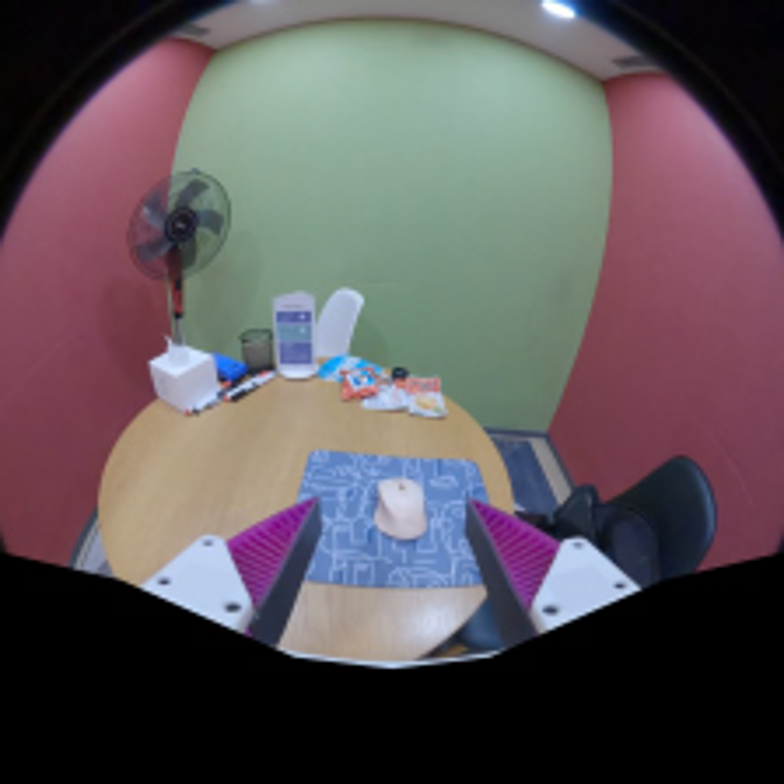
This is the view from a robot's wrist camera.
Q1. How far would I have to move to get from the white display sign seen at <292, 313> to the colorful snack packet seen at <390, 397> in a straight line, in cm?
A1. Approx. 30.3 centimeters.

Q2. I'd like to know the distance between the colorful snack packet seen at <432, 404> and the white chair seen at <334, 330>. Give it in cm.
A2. Approx. 63.7 centimeters.

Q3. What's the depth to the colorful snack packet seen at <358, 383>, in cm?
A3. Approx. 70.4 centimeters.

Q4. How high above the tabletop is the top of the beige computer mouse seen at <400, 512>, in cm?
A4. Approx. 4.5 centimeters.

